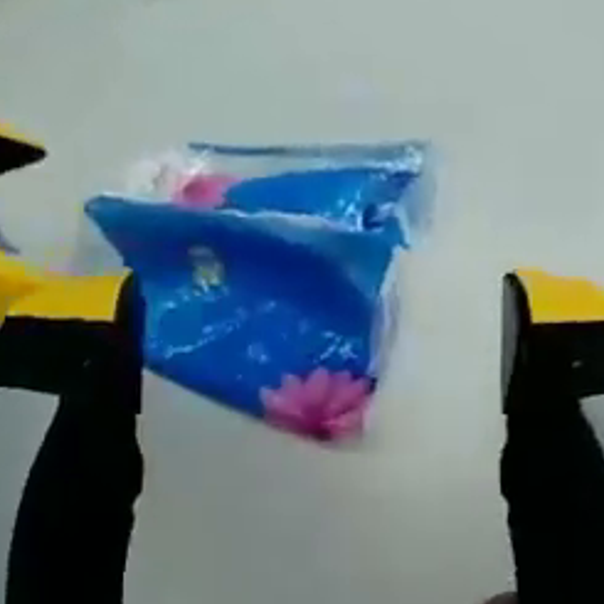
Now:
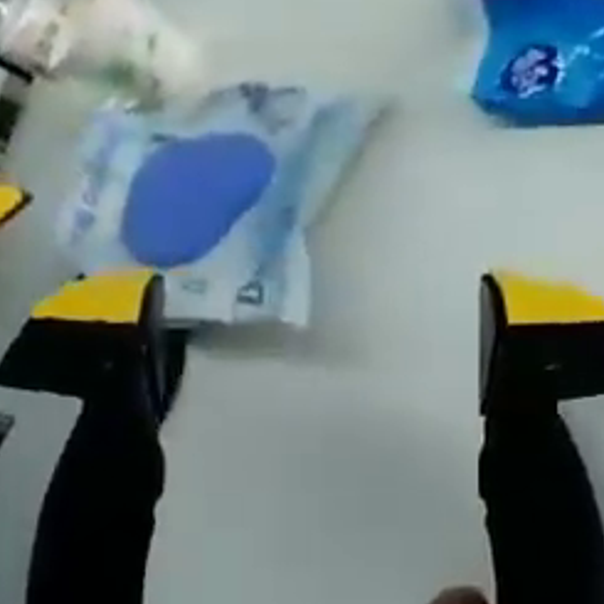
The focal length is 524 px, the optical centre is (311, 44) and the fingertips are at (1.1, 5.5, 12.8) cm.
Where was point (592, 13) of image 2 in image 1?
[187, 297]
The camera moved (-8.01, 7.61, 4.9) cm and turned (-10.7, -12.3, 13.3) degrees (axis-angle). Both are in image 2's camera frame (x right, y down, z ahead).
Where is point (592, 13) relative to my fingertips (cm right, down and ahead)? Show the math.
Match in image 1: (187, 297)
Lens distortion: too large to triangulate
Estimated depth ≈ 15.3 cm
Right of the camera ≈ 9.2 cm
Down from the camera ≈ -1.0 cm
Offset = (right, down, depth) - fingertips = (9.2, -1.0, 15.3) - (1.1, 5.5, 12.8) = (8.1, -6.5, 2.5) cm
Would closing now pinch that exact spot? no
